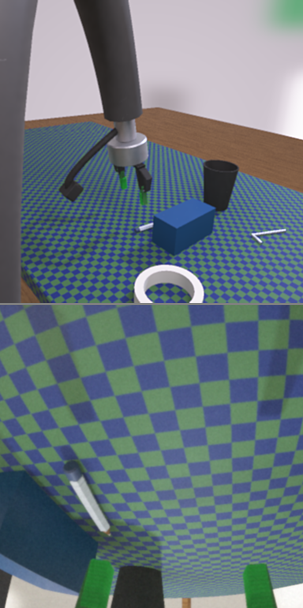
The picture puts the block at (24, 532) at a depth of 14.2 cm.
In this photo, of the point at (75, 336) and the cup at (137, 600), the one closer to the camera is the point at (75, 336).
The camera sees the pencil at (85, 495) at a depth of 15.0 cm.
